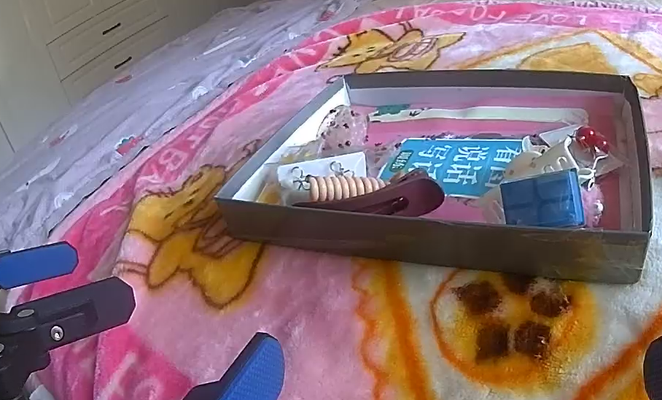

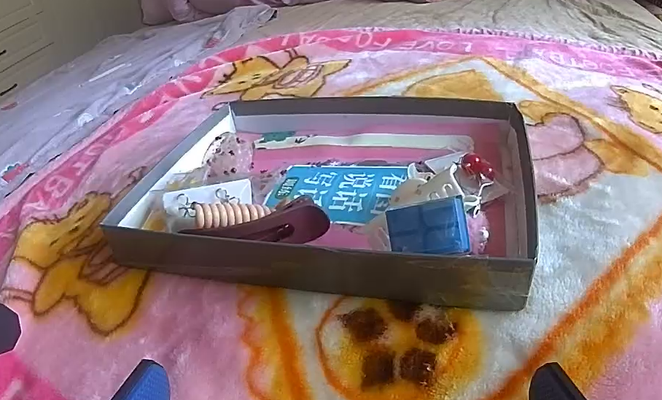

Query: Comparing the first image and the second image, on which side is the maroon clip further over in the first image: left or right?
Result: Right.
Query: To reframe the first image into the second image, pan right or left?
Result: Right.
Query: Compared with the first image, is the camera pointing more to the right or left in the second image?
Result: Right.
